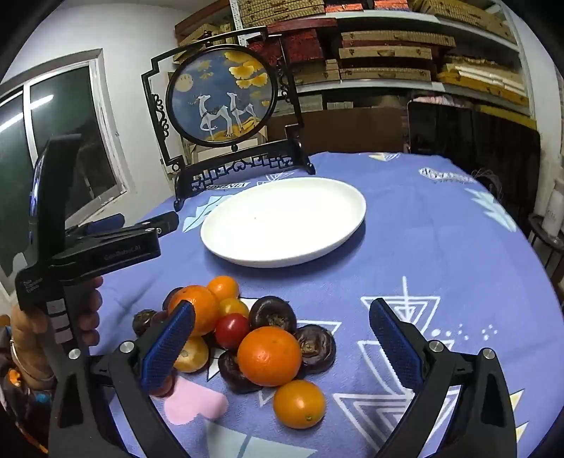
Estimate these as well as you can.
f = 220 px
<question>Relative to the camera, is the spot at pixel [99, 260] nearer than the spot at pixel [132, 382]?
[A] No
[B] Yes</question>
<answer>[A] No</answer>
<question>Relative to the camera, is the spot at pixel [227, 214] nearer than the spot at pixel [424, 117]?
[A] Yes
[B] No</question>
<answer>[A] Yes</answer>
<question>Relative to the camera, is the spot at pixel [241, 107] nearer than the spot at pixel [431, 361]?
[A] No
[B] Yes</question>
<answer>[A] No</answer>
<question>At what distance from the camera does the spot at pixel [296, 414] appear?
[A] 28 mm
[B] 53 mm
[C] 99 mm
[D] 187 mm</question>
<answer>[C] 99 mm</answer>
<question>What's the length of the vector from the spot at pixel [431, 361] to the spot at pixel [424, 117]?
[A] 718 mm
[B] 434 mm
[C] 1965 mm
[D] 1187 mm</question>
<answer>[D] 1187 mm</answer>
<question>Judging from the image, how far is the spot at pixel [99, 260] from the spot at pixel [241, 107]?
[A] 312 mm
[B] 532 mm
[C] 183 mm</question>
<answer>[B] 532 mm</answer>
